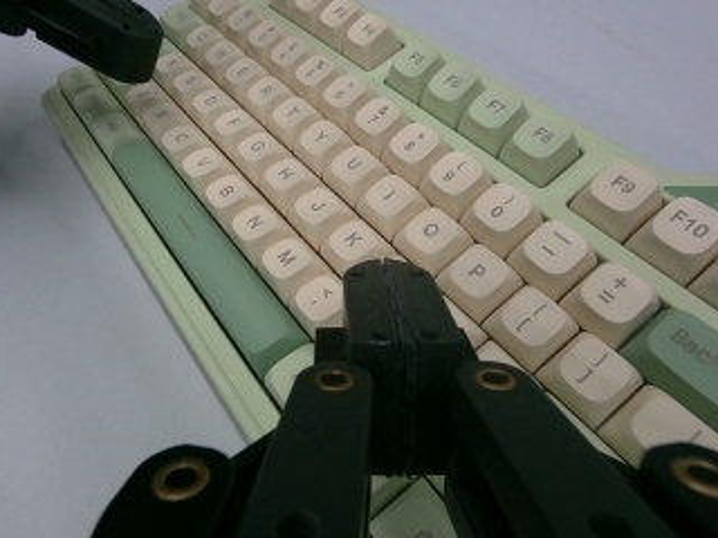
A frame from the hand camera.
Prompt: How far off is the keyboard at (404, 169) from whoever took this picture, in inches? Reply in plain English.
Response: From where the picture was taken, the keyboard at (404, 169) is about 6.3 in away.

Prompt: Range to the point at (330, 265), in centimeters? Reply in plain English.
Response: Measured from the camera, the point at (330, 265) is 15.2 cm away.

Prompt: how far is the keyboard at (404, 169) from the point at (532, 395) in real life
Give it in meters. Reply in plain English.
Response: The real-world distance between the point at (532, 395) and the keyboard at (404, 169) is approximately 0.109 m.

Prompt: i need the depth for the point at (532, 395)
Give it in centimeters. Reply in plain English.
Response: From where the picture was taken, the point at (532, 395) is about 6.4 cm away.

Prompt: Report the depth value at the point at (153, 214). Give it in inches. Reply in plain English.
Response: The distance between the lens and the point at (153, 214) is 6.7 in.

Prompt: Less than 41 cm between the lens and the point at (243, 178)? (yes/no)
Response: yes

